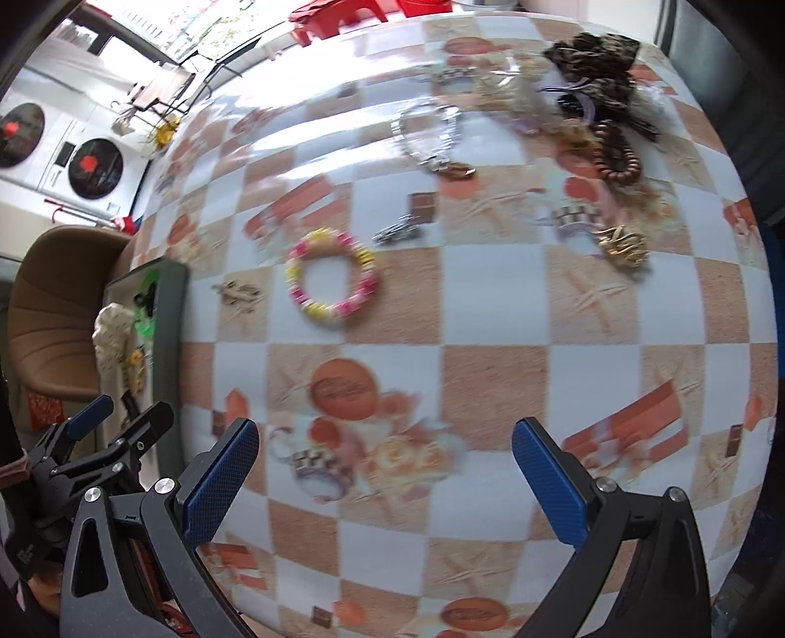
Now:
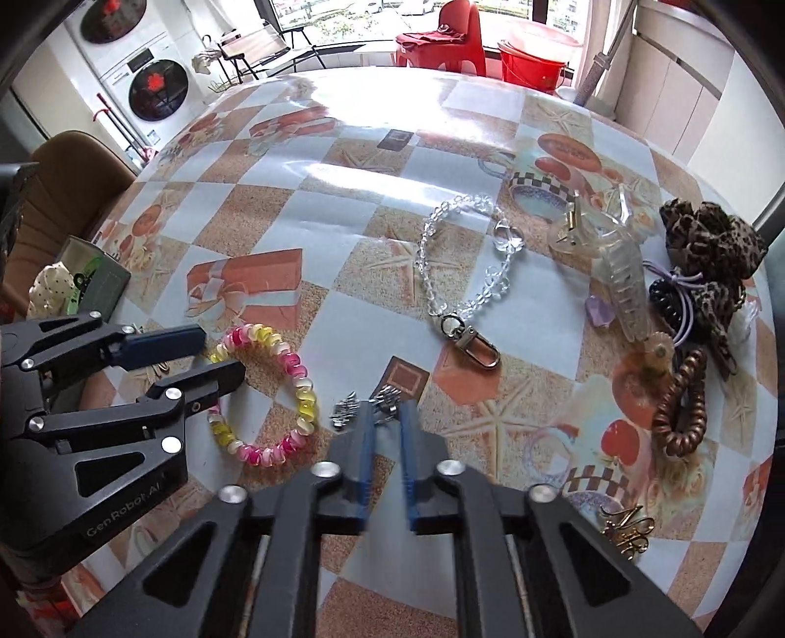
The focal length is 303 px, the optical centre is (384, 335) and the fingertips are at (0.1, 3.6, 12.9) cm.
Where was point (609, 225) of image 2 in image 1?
[505, 77]
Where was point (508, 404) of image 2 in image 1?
[490, 189]
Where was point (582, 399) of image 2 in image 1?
[537, 173]
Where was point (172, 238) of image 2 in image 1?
[214, 221]
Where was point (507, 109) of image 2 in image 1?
[413, 37]
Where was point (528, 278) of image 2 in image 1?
[470, 126]
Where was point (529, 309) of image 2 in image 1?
[478, 140]
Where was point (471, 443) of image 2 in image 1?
[481, 217]
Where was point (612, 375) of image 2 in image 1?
[552, 155]
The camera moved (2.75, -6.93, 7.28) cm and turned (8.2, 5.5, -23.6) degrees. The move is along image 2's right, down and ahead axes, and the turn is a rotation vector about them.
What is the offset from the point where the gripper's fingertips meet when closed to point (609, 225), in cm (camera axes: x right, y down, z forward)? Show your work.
Match in image 1: (505, 77)
Lens distortion: too large to triangulate
Depth by eye ≈ 11.8 cm
Right of the camera ≈ 11.8 cm
Down from the camera ≈ -5.8 cm
From the fingertips = (right, down, depth) - fingertips = (11.8, -5.8, 11.8) - (0.1, 3.6, 12.9) = (11.7, -9.4, -1.1) cm
Is that point where the fingertips would close? no
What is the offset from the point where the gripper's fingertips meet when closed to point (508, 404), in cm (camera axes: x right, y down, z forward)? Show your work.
Match in image 1: (490, 189)
Lens distortion: too large to triangulate
Depth by eye ≈ 12.3 cm
Right of the camera ≈ 5.5 cm
Down from the camera ≈ 3.0 cm
From the fingertips = (right, down, depth) - fingertips = (5.5, 3.0, 12.3) - (0.1, 3.6, 12.9) = (5.4, -0.6, -0.6) cm
Is that point where the fingertips would close? no
